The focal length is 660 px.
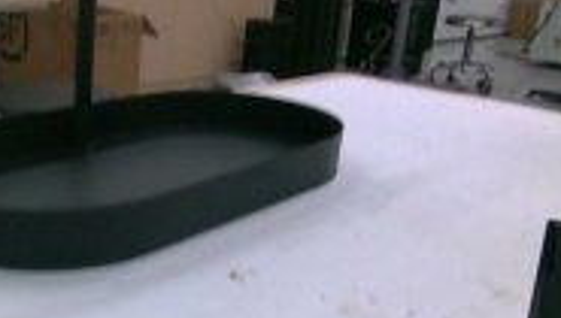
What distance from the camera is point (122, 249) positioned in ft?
0.956

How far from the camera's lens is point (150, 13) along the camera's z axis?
3187mm

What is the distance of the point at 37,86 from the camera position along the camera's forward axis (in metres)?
1.500

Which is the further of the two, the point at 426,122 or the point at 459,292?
the point at 426,122

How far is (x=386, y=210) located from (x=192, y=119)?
0.186 metres

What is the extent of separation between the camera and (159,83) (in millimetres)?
3348

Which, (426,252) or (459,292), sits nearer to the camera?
(459,292)

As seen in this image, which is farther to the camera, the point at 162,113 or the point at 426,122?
the point at 426,122

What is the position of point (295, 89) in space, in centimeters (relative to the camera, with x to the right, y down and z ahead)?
(1.2, -7.3, 72.3)

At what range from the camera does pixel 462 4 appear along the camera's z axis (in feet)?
15.837

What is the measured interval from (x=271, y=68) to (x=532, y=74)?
202.3 centimetres

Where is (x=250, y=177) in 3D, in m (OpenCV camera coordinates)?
(-0.017, 0.010, 0.354)

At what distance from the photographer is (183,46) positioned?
342.0 cm

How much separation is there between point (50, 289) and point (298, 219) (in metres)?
0.151

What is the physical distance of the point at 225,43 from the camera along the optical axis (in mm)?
3668

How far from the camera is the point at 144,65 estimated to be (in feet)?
10.622

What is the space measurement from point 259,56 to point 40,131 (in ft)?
10.308
